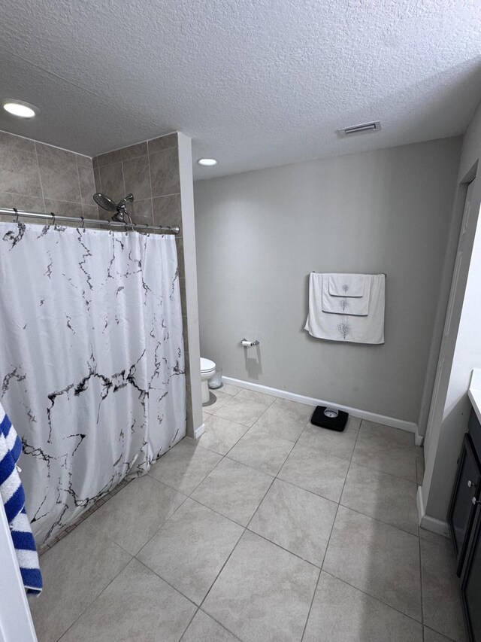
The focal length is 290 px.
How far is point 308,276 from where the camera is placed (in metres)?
2.54

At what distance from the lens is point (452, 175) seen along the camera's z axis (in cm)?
190

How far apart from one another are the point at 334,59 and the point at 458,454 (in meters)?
1.85

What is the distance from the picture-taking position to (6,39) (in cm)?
102

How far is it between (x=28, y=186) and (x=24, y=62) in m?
0.93

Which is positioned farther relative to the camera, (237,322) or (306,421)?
(237,322)

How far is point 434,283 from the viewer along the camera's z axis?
206 cm

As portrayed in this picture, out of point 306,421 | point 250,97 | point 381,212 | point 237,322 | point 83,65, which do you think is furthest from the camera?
point 237,322

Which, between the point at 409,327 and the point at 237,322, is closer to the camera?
the point at 409,327

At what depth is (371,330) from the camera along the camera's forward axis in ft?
7.59

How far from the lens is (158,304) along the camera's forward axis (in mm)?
1899

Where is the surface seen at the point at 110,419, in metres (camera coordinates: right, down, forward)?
(-0.76, 0.58, 1.68)

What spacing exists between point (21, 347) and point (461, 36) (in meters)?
2.09

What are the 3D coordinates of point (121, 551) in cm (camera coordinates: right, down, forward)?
(-60, 116, 145)

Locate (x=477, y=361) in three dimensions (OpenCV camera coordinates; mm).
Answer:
(1093, 187, 1321)

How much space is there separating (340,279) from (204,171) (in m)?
1.54

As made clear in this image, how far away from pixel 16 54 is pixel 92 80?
26 centimetres

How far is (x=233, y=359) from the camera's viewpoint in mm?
3156

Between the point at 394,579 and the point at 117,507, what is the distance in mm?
1483

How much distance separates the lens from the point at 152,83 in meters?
1.28

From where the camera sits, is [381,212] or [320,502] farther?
[381,212]

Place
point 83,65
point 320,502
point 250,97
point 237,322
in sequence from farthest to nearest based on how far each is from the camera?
point 237,322, point 320,502, point 250,97, point 83,65

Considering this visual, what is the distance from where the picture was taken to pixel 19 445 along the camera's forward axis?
68 cm
